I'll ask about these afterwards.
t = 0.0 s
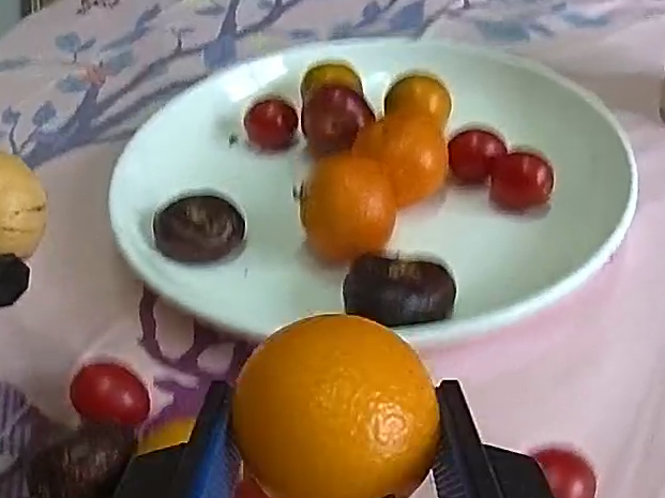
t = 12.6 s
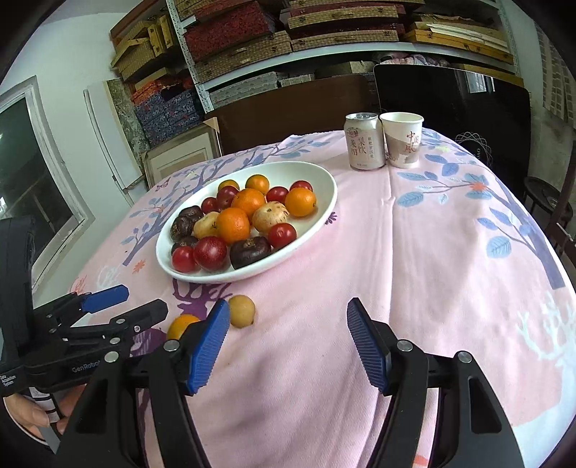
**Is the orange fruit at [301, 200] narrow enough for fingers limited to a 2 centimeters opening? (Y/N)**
N

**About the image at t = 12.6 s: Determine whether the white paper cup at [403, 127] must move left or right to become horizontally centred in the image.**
left

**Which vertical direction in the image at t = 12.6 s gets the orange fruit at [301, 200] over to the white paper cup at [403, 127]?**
up

